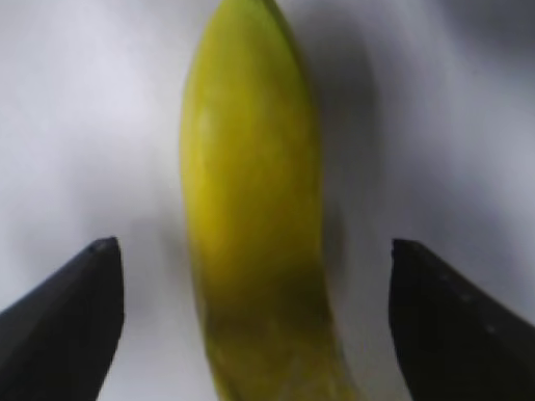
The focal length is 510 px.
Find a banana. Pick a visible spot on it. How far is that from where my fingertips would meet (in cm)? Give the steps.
Where the fingertips would meet: pixel (257, 280), depth ≈ 12.0 cm
Banana: pixel (250, 178), depth ≈ 11.0 cm
Forward = object depth − fingertip depth = 11.0 − 12.0 = -1.0 cm
Right of the fingertips ≈ -0.2 cm
Down from the fingertips ≈ -2.5 cm
Distance = √(forward² + right² + down²) = √((-1.0)² + (-0.2)² + (-2.5)²) = 2.7 cm
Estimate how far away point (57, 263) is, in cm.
15.5
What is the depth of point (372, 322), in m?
0.158
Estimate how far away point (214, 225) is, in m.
0.113
